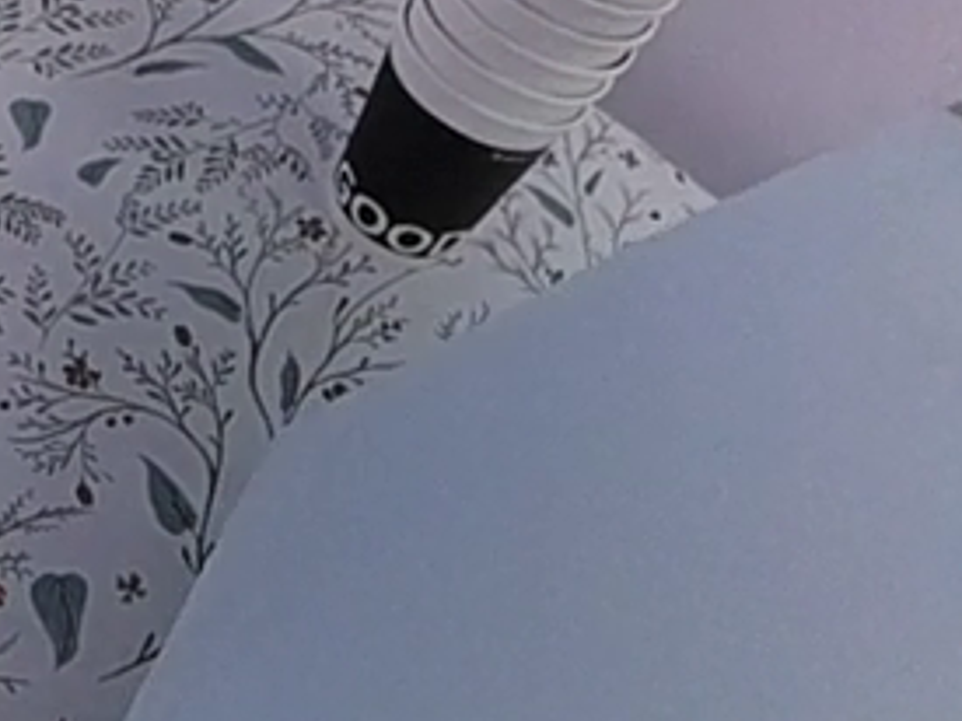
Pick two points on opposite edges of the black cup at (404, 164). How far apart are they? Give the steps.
Physical size ≈ 6.5 cm
Opposite edges: (352, 133), (484, 213)
Size in the image = √((484 - 352)² + (213 - 133)²) = 154 px
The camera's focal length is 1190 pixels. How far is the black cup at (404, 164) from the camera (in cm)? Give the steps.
Distance = focal length · physical size / size in the image = 1190 · 6.5 / 154 = 50.2 cm
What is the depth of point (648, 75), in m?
0.710
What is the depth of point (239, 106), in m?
0.539
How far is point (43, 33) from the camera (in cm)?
50.8
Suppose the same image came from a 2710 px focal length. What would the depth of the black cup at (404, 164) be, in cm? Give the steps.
Distance = focal length · physical size / size in the image = 2710 · 6.5 / 154 = 114.4 cm
